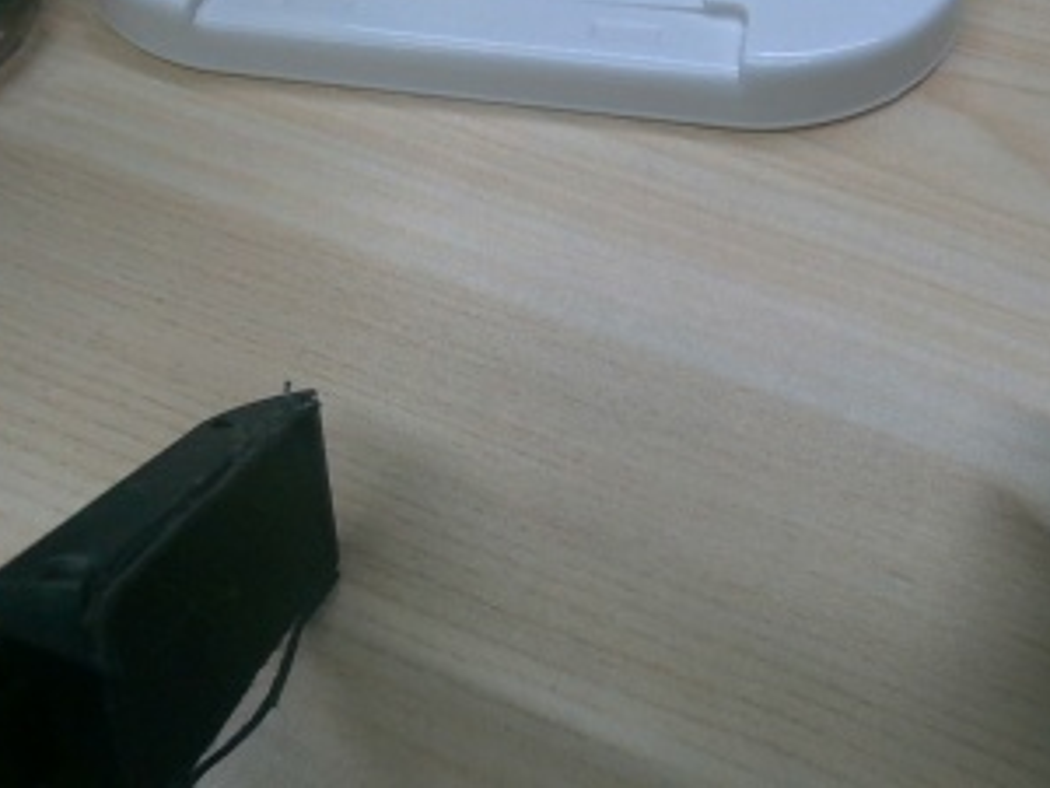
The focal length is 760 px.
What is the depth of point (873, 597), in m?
0.095
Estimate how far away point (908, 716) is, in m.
0.089
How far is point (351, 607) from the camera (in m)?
0.095
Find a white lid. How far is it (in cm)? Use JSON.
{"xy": [719, 36], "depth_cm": 12.5}
